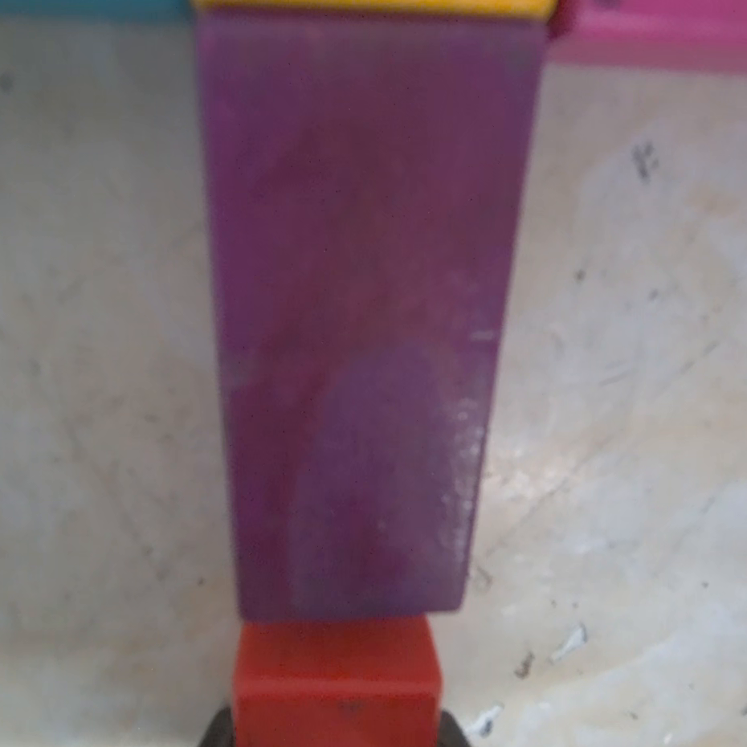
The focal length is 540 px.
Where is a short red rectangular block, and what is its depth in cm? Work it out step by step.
Location: (332, 667)
Endpoints: (235, 744), (435, 744)
Span in pixels = 435 - 235 = 200 px
True span ≈ 2.7 cm
Depth = focal length × true span / span in pixels = 540 × 2.7 / 200 = 7.3 cm
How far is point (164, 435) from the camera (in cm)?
6.9
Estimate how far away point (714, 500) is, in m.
0.08
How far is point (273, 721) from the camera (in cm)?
7.0
